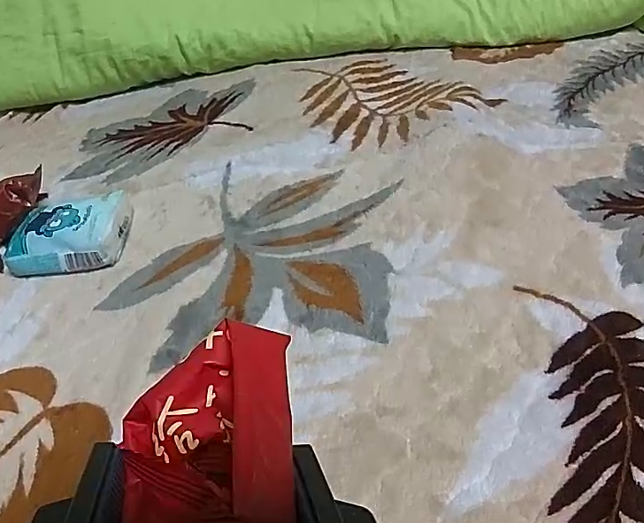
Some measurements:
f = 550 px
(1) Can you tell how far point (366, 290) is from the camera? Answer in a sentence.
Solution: Measured from the camera, point (366, 290) is 256 mm away.
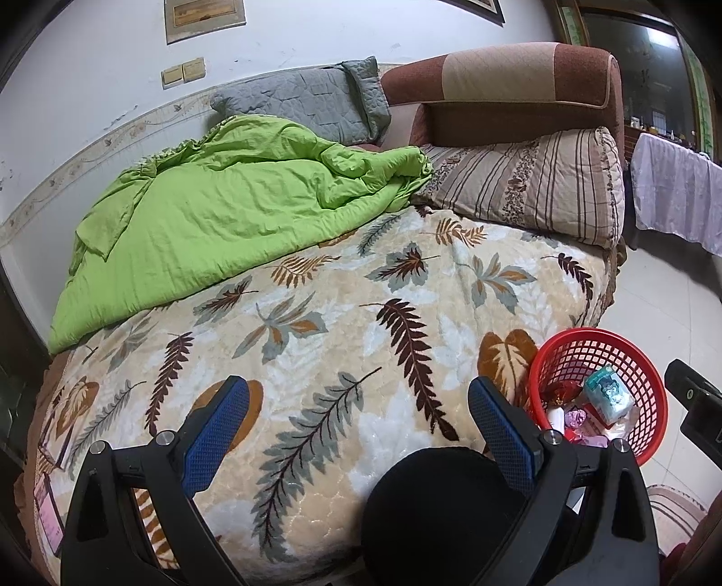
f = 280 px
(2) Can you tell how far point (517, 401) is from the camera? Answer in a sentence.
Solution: Measured from the camera, point (517, 401) is 268 mm away.
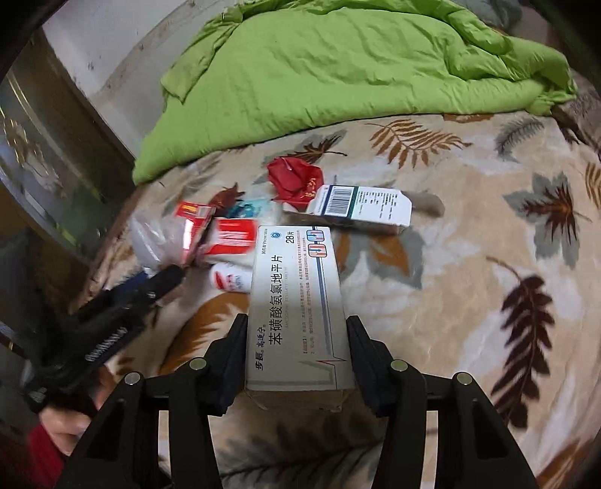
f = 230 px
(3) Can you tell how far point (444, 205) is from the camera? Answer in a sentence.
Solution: Measured from the camera, point (444, 205) is 186 mm away.
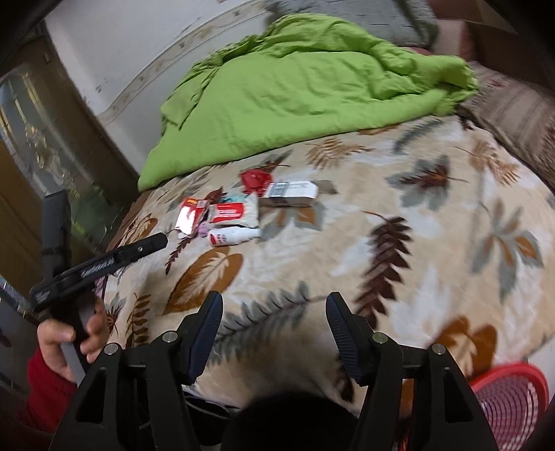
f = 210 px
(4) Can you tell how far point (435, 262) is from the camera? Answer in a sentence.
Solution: Measured from the camera, point (435, 262) is 192 mm away.
